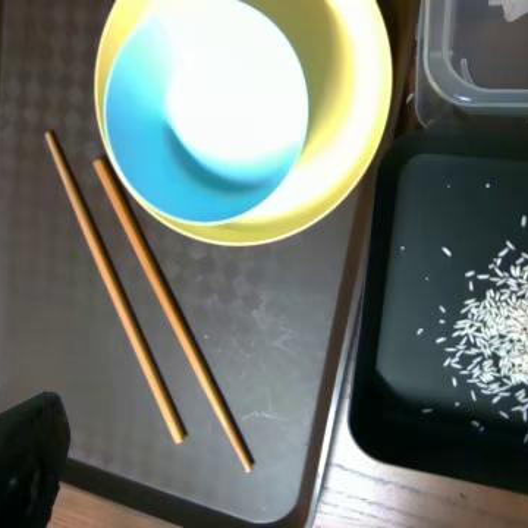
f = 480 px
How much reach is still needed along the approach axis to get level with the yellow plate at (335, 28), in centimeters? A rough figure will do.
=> 23 centimeters
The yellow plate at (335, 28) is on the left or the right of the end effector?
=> Right
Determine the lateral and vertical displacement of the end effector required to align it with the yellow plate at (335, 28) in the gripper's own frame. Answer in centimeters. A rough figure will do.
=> Right 2 centimeters; up 8 centimeters
